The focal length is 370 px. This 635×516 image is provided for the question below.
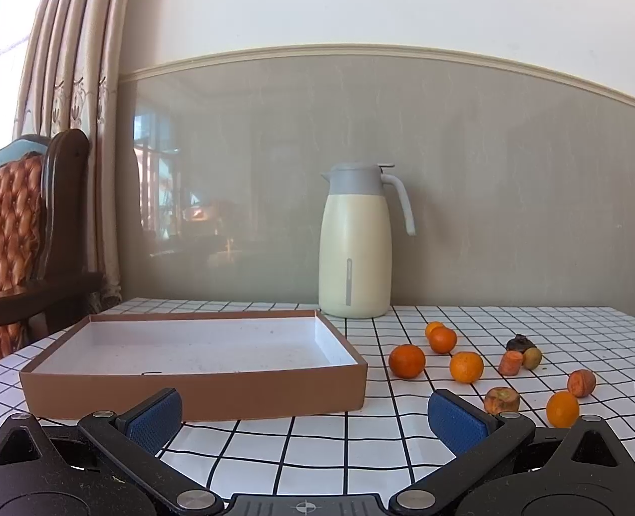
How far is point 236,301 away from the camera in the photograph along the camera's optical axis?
816 mm

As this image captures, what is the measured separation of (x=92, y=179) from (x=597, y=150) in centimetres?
122.7

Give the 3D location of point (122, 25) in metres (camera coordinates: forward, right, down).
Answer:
(0.739, -0.489, -0.621)

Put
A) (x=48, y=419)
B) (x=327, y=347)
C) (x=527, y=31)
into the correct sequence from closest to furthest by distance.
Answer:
(x=48, y=419) < (x=327, y=347) < (x=527, y=31)

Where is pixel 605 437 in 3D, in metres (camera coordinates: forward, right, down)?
(0.066, 0.074, 0.042)

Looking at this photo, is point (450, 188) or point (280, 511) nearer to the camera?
point (280, 511)

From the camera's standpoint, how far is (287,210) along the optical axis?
79.5 cm

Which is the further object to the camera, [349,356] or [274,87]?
[274,87]

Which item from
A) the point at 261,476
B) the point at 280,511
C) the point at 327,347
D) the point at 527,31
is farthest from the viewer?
the point at 527,31

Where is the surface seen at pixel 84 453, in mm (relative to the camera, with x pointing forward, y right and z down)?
(73, -60, 48)

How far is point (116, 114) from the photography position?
2.621 feet

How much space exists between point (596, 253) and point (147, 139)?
3.684 ft

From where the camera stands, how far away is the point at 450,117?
2.458ft

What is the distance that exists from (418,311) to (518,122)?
501 millimetres

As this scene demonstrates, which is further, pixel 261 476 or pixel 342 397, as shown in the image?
pixel 342 397

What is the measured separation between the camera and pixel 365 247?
64.3 centimetres

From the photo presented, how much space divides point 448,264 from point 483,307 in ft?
0.39

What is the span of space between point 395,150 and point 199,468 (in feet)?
2.31

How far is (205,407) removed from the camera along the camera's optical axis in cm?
30.0

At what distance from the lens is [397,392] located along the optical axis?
368mm

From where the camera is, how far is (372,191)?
65.0 centimetres

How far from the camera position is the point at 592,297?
2.460 feet

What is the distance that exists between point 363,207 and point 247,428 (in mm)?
443
